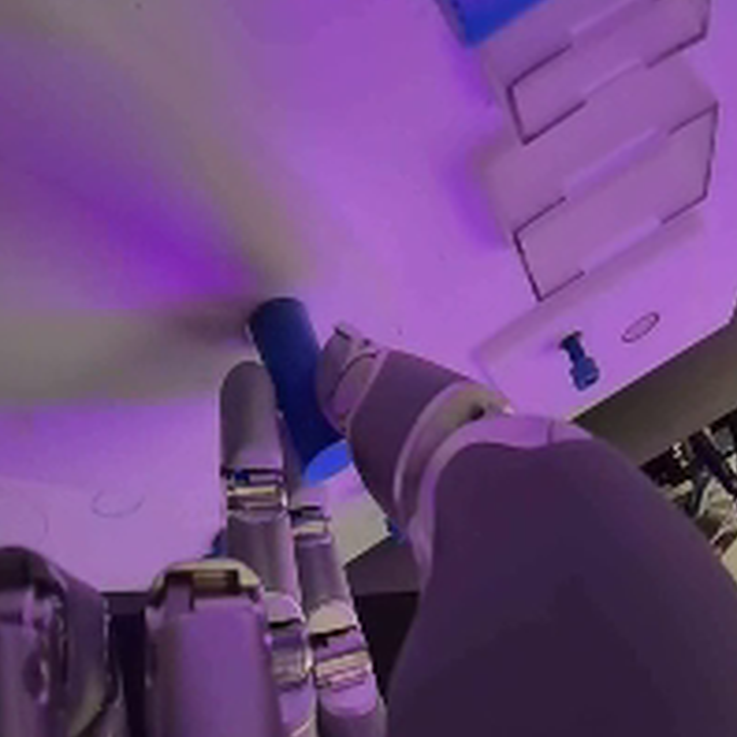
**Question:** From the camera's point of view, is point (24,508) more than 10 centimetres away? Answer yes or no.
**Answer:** yes

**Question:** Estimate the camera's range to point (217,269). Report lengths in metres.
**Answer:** 0.131

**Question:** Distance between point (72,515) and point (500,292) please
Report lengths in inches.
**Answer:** 7.1

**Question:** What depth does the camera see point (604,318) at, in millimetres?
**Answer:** 220

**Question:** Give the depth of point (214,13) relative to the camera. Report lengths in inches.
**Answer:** 3.4

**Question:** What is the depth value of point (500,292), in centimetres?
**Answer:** 18.8

